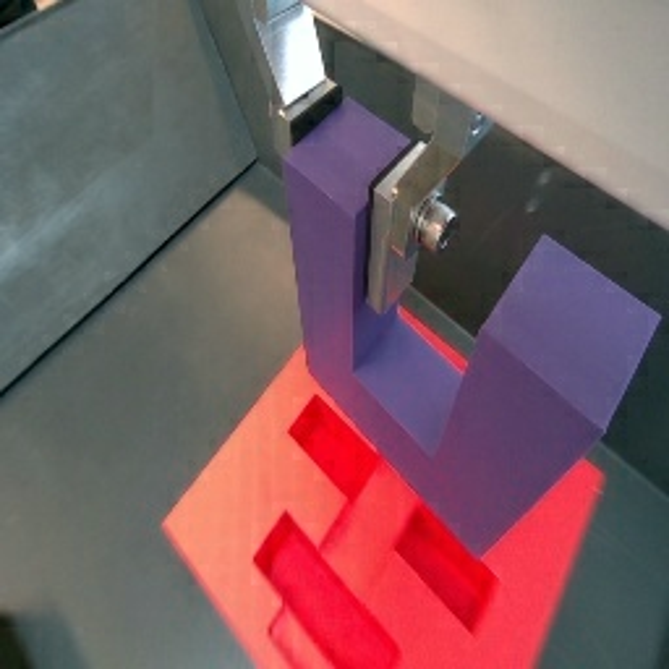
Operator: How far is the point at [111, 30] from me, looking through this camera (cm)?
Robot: 44.5 cm.
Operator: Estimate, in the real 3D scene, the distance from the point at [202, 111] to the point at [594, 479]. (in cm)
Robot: I'd say 49.3 cm.
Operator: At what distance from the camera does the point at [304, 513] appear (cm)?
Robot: 29.3 cm or so.
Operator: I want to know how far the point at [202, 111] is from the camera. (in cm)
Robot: It's 49.6 cm away.
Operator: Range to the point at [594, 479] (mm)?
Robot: Its depth is about 297 mm.
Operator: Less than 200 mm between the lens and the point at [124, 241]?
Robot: No
